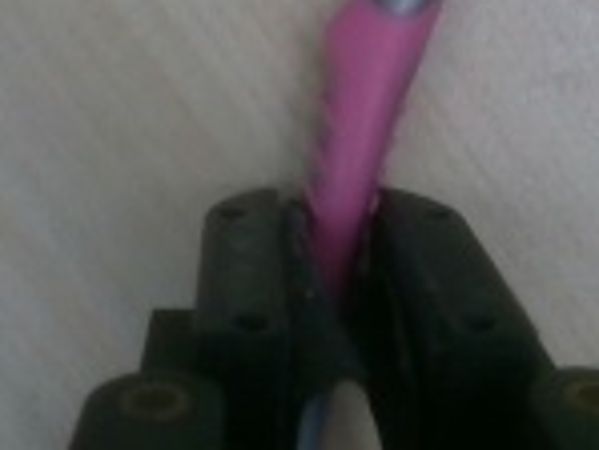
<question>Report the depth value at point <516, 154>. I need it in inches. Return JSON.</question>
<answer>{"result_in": 4.4}</answer>
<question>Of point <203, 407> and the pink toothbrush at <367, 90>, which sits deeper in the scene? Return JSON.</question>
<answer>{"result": "pink toothbrush at <367, 90>"}</answer>
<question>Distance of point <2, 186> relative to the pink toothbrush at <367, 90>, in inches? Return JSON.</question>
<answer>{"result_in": 1.9}</answer>
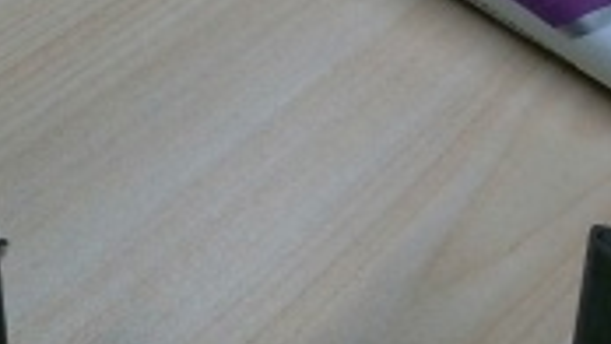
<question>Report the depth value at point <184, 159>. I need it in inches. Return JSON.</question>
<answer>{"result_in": 5.5}</answer>
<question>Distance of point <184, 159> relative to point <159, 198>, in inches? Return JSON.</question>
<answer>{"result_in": 0.4}</answer>
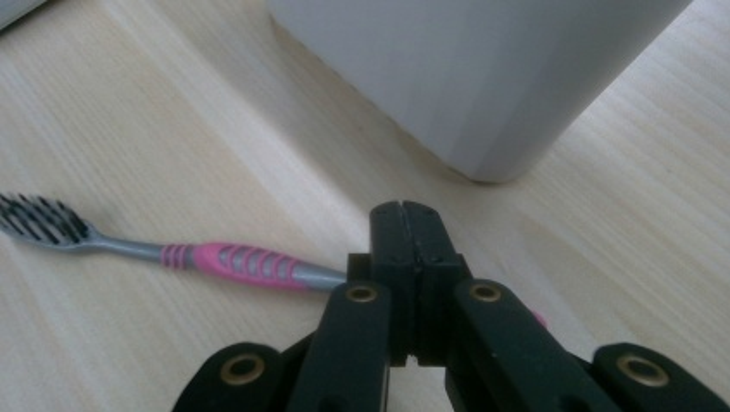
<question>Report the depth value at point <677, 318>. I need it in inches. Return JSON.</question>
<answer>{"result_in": 5.2}</answer>
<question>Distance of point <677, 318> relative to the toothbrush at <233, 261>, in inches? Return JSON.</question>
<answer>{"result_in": 6.1}</answer>
